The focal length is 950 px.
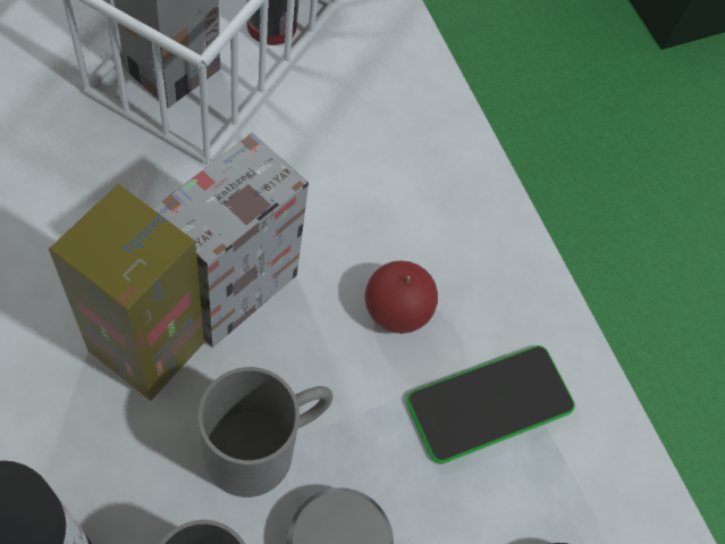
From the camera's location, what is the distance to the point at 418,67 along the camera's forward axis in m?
1.011

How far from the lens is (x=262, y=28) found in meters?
0.873

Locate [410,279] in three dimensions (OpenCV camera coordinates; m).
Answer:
(0.042, 0.007, 0.829)

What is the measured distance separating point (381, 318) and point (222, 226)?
190mm

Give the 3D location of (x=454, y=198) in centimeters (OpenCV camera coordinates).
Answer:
(9.1, -7.3, 94.4)

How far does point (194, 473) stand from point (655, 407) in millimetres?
1021

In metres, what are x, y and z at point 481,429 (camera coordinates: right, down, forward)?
(0.104, 0.138, 0.832)

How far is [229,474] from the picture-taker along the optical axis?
0.730m

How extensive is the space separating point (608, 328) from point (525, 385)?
84.3 centimetres

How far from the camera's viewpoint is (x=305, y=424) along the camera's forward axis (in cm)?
79.6

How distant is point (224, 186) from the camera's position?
726 mm

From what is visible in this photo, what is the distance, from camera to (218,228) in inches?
27.94

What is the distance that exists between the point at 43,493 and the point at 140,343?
15.0cm

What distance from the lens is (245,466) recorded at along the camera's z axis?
2.296 feet

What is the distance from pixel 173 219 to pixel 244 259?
0.069 meters

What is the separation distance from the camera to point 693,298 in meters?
1.697

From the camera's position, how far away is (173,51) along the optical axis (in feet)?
2.603
